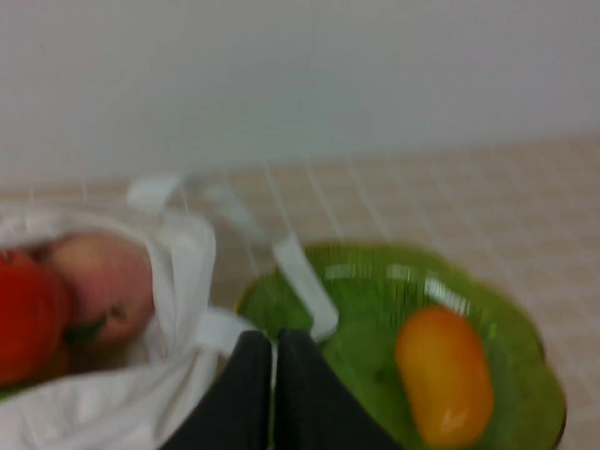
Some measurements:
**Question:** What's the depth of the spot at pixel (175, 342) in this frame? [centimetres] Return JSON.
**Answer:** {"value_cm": 31.3}

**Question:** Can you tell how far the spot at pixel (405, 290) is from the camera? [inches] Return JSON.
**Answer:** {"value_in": 19.6}

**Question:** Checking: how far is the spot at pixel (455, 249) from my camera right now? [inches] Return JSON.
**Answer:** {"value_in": 23.8}

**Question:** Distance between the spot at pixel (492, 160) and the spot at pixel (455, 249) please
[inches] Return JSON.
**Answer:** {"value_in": 6.8}

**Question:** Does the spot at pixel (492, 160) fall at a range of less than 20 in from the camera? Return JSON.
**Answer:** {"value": false}

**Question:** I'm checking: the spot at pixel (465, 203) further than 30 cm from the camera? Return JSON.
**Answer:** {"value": true}

